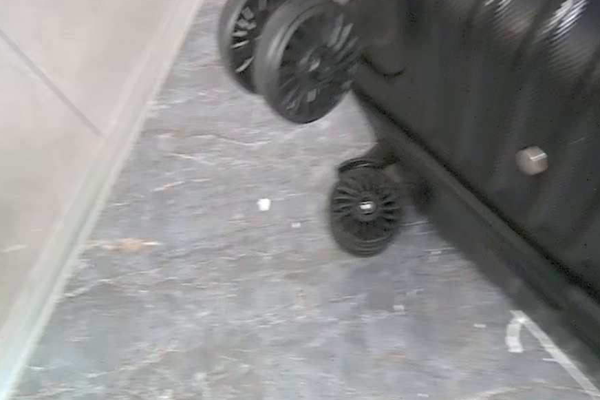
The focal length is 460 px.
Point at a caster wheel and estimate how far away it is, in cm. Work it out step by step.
Location: (367, 195)
Edge pixels: (329, 212), (401, 212)
Span in pixels = 401 - 329 = 72 px
Real span ≈ 4.8 cm
Depth = focal length * real span / span in pixels = 460 * 4.8 / 72 = 30.7 cm
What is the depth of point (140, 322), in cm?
35.0
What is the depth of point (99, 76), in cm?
47.5
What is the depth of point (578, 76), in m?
0.139
